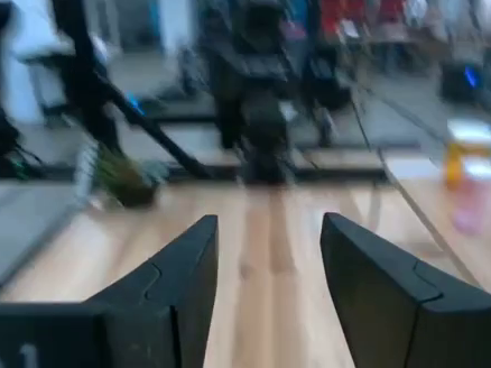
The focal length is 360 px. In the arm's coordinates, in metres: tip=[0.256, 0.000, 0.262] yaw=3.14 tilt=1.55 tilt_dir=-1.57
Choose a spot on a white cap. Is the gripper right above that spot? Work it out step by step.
White cap: pixel (480, 169)
Where the gripper would land: below the image
Gap right in the image ~ 0.205 m
Gap up in the image ~ 0.205 m
Image right, in the arm's axes = (cos(yaw), sin(yaw)) = (cos(3.14), sin(3.14)) = (-1.000, 0.002)
Image up, in the arm's axes = (-sin(yaw), cos(yaw)) = (-0.002, -1.000)
Move = gap right * image right + gap up * image up = 0.205 * (-1.000, 0.002) + 0.205 * (-0.002, -1.000) = (-0.205, -0.205) m
Target = tip + move = (0.256, 0.000) + (-0.205, -0.205) = (0.051, -0.205) m
Length of the move = sqrt((-0.205)**2 + (-0.205)**2) = 0.290 m
Lined up (within 0.02 m)? 0.290 >= 0.02, so no
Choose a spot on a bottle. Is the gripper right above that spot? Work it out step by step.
Bottle: pixel (472, 136)
Where the gripper would land: below the image
Gap right in the image ~ 0.246 m
Gap up in the image ~ 0.287 m
Image right, in the arm's axes = (cos(yaw), sin(yaw)) = (cos(3.14), sin(3.14)) = (-1.000, 0.002)
Image up, in the arm's axes = (-sin(yaw), cos(yaw)) = (-0.002, -1.000)
Move = gap right * image right + gap up * image up = 0.246 * (-1.000, 0.002) + 0.287 * (-0.002, -1.000) = (-0.247, -0.287) m
Target = tip + move = (0.256, 0.000) + (-0.247, -0.287) = (0.009, -0.287) m
Length of the move = sqrt((-0.247)**2 + (-0.287)**2) = 0.379 m
Lined up (within 0.02 m)? 0.379 >= 0.02, so no
